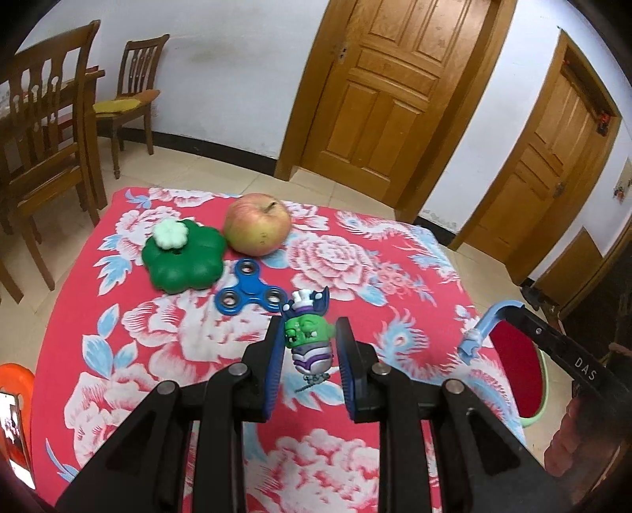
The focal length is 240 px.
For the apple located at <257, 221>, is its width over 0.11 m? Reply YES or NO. NO
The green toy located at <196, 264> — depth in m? 0.215 m
